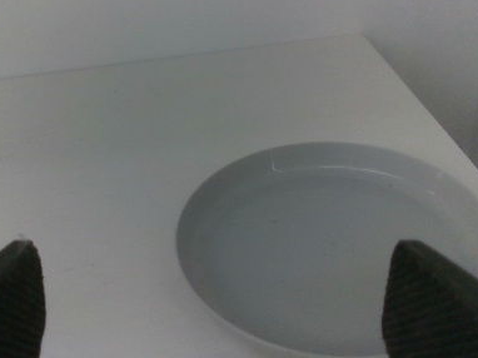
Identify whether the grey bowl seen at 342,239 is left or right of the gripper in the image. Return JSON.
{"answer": "right"}
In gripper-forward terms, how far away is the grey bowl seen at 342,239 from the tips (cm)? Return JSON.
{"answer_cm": 21.5}
